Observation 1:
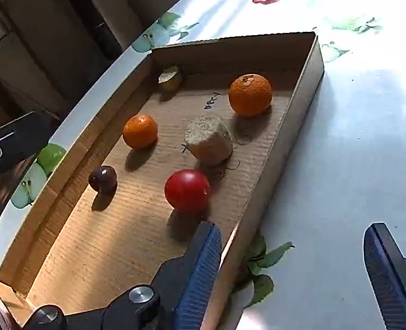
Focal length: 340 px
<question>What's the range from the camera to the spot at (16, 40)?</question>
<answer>around 1668mm</answer>
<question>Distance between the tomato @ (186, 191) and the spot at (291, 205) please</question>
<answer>around 68mm</answer>
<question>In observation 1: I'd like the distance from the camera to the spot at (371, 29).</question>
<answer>around 276mm</answer>
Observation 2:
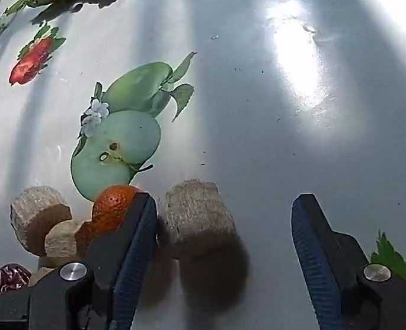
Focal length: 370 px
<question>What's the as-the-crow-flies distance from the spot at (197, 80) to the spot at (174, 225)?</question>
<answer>around 94mm</answer>
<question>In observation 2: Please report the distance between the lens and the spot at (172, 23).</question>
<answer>around 230mm</answer>
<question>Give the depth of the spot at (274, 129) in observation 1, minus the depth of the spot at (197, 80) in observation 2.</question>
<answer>59mm</answer>
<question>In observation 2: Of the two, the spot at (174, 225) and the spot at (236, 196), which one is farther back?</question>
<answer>the spot at (236, 196)</answer>
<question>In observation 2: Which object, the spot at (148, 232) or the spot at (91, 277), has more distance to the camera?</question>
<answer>the spot at (148, 232)</answer>
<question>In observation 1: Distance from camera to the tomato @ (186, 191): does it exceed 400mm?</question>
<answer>nope</answer>
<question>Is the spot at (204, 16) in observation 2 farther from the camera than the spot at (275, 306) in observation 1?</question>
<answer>yep</answer>
